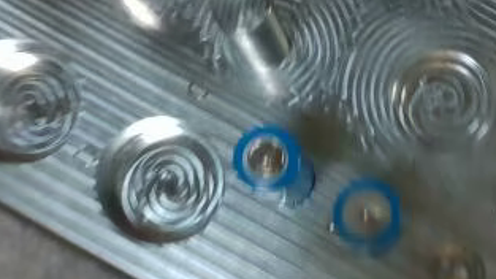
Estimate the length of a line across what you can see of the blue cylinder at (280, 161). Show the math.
Physical size ~ 1.7 cm
Endpoints: (254, 188), (299, 143)
Size in pixels = sqrt((299 - 254)**2 + (188 - 143)**2) = 64 px
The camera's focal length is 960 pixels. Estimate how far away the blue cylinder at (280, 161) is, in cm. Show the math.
Distance = focal length * physical size / size in pixels = 960 * 1.7 / 64 = 25.5 cm
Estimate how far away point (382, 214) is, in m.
0.297
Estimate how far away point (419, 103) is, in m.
0.304
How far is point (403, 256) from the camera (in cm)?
30.0
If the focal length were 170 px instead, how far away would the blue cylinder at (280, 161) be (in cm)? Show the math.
Distance = focal length * physical size / size in pixels = 170 * 1.7 / 64 = 4.5 cm
